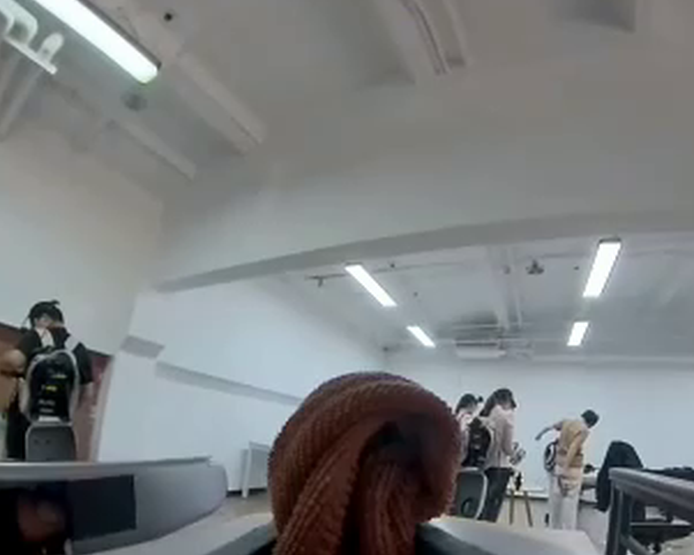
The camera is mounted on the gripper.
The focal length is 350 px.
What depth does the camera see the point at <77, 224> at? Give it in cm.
~312 cm
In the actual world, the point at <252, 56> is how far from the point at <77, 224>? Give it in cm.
~238 cm
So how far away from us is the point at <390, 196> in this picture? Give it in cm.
~219 cm
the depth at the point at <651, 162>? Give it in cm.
~148 cm
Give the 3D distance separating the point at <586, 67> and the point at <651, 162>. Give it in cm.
~84 cm
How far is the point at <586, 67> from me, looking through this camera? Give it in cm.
~188 cm
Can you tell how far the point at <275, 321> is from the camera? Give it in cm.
~525 cm
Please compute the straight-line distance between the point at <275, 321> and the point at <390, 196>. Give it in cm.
~355 cm
